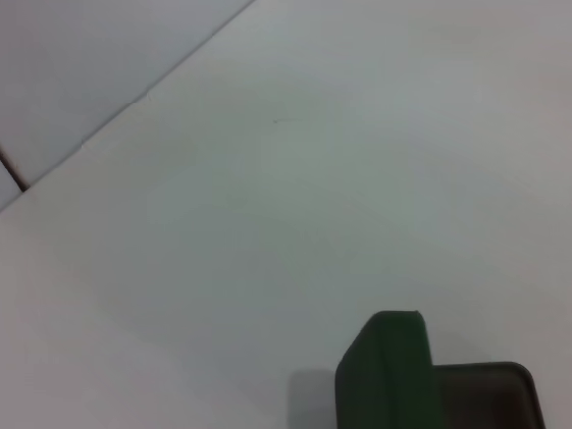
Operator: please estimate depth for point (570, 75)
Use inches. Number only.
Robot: 14.5
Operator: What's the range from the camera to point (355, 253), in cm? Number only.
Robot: 31.0
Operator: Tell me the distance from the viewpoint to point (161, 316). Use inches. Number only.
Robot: 11.7
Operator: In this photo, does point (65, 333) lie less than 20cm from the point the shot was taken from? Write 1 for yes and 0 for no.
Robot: 0
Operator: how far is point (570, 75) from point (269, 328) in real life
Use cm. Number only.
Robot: 23.2
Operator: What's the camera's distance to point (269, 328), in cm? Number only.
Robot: 29.0
